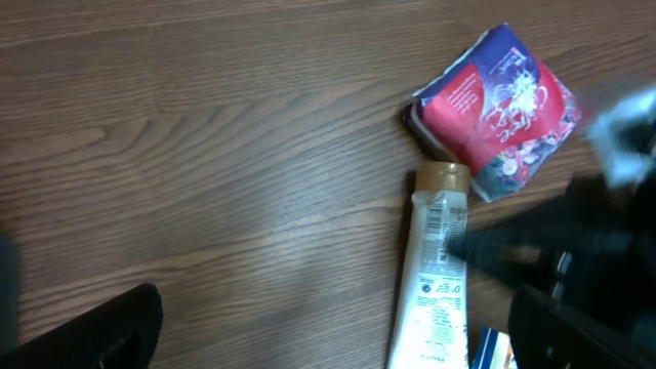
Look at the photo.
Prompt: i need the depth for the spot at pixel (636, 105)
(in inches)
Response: Approximately 5.3 inches

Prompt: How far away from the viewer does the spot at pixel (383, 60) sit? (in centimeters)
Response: Approximately 35.0 centimeters

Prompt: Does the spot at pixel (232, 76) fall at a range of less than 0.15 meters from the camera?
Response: Nope

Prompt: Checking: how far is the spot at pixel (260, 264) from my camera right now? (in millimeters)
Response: Approximately 295 millimeters

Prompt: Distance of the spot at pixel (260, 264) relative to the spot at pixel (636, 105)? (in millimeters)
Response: Approximately 266 millimeters

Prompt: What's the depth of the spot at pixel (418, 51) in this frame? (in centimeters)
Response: Approximately 36.0 centimeters

